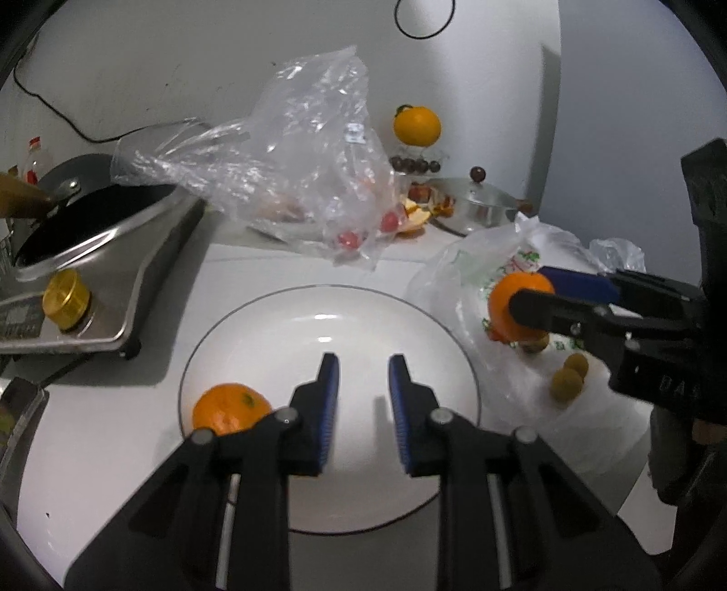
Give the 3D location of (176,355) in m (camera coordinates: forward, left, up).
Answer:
(0.186, 0.149, -0.050)

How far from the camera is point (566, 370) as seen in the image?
0.168 m

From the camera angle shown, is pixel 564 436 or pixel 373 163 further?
pixel 373 163

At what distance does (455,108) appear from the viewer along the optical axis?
0.577m

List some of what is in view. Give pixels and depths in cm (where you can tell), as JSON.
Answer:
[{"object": "black wok", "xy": [87, 223]}, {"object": "white plate", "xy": [255, 318], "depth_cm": 19.5}]

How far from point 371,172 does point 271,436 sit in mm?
329

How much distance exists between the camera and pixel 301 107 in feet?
0.787

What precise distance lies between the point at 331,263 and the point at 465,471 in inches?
11.25

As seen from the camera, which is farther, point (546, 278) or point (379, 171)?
point (379, 171)

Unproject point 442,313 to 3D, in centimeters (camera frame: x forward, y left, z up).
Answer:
(20.4, -6.1, -1.4)

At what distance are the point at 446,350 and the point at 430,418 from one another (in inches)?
4.32

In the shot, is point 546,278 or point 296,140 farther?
point 296,140

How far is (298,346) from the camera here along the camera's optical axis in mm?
200

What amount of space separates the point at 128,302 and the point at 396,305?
19.1 centimetres

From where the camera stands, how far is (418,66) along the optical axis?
0.485 metres

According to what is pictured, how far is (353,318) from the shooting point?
0.705ft

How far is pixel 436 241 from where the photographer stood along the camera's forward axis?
0.397m

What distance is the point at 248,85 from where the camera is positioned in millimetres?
407
